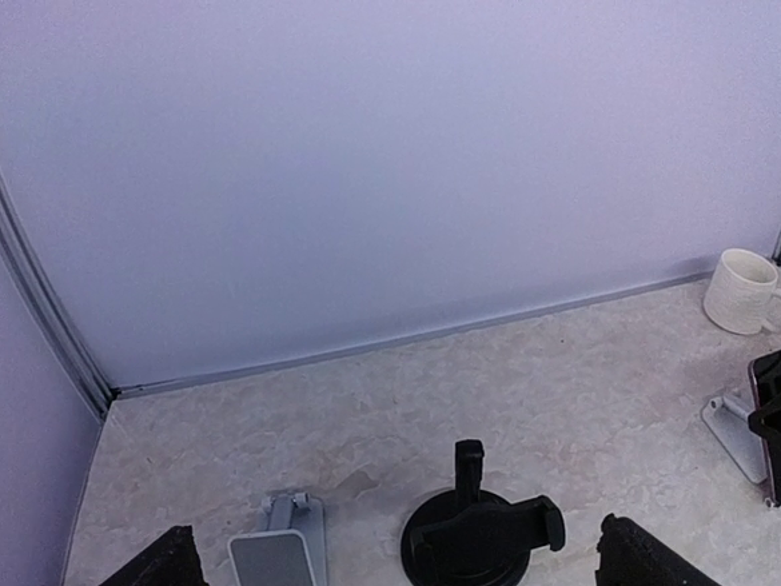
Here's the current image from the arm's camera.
Q1. If you cut the photo in half but wanted to keep the phone, which half would you keep, left or right?
A1. Right.

Q2. Does the phone come before or after the image centre in a right-to-left scan?
A2. Before.

